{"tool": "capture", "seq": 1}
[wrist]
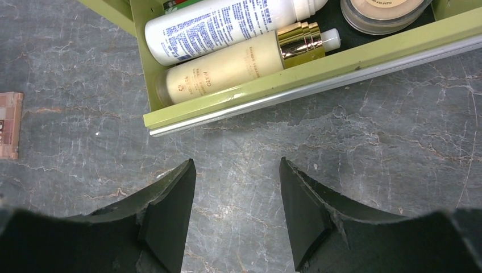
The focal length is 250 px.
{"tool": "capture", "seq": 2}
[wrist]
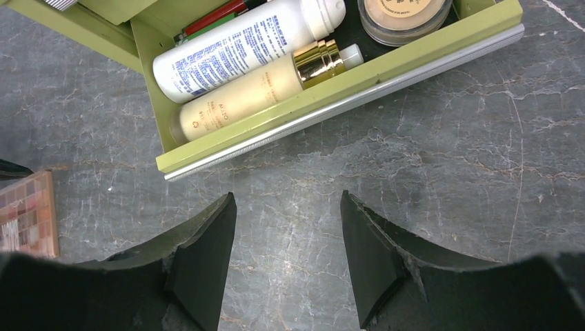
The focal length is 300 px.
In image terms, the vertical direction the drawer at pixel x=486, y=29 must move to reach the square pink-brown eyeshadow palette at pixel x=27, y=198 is down.
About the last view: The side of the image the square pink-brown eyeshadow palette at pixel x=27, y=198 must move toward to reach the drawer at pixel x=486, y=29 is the right.
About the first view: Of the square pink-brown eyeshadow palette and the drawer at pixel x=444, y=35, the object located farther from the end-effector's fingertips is the square pink-brown eyeshadow palette.
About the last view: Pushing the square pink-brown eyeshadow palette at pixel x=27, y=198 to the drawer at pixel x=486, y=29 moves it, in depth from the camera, closer
